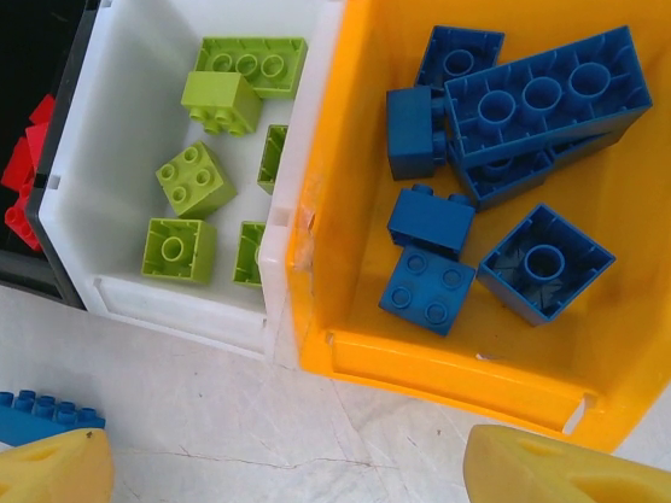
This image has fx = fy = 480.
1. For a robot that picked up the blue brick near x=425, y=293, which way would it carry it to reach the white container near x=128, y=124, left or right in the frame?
Left.
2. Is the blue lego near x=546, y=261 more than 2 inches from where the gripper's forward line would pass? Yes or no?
Yes.
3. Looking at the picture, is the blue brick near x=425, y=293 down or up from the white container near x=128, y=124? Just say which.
Down.
